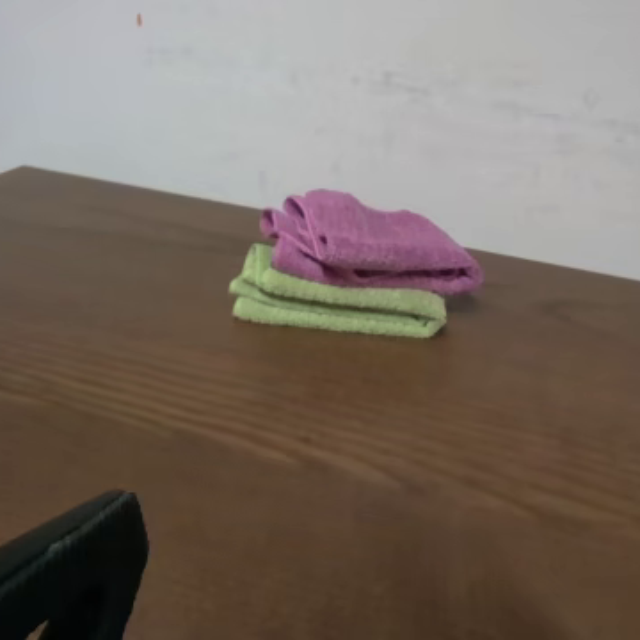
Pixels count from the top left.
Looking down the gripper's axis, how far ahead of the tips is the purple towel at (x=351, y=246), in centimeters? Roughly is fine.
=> About 33 cm.
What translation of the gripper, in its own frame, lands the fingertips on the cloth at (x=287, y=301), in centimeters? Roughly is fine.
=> Left by 9 cm, down by 11 cm, forward by 33 cm.
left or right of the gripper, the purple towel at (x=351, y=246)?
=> Left.
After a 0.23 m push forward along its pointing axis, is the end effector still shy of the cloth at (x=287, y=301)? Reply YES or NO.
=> YES.
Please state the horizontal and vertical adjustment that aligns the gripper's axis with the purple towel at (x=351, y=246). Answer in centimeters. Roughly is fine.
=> Left by 4 cm, down by 6 cm.
